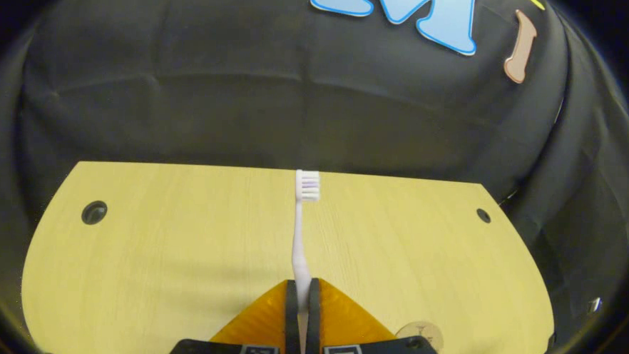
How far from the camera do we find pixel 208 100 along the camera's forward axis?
15.50 inches

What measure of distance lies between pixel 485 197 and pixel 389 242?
1.668 feet

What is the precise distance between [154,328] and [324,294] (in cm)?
24.1

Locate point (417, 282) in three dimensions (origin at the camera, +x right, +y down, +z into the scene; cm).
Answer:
(17.9, 19.8, 32.1)

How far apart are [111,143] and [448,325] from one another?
79.6 centimetres

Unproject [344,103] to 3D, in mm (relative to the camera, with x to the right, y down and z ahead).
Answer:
(66, -181, 468)

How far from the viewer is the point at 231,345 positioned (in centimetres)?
6.0

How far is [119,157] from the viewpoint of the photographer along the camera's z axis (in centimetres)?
39.9

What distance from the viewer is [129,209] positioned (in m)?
0.305

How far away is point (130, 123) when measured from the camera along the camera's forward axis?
0.363 m

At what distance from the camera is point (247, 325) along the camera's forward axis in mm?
83

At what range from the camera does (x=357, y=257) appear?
34.8 centimetres

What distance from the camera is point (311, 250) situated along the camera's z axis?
0.343 metres

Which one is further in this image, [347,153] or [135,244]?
[347,153]

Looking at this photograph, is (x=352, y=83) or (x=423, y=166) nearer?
(x=352, y=83)

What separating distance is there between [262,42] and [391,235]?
0.478 meters

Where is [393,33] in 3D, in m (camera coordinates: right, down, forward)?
(0.171, -0.340, 0.368)

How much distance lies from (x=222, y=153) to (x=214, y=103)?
0.130m

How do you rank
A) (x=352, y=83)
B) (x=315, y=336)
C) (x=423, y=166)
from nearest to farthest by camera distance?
(x=315, y=336)
(x=352, y=83)
(x=423, y=166)

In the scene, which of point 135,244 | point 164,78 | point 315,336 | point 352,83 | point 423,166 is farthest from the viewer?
point 423,166

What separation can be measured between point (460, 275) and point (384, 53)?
20.70 inches

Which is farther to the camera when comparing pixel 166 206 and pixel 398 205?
pixel 398 205

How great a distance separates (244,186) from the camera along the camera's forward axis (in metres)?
0.428
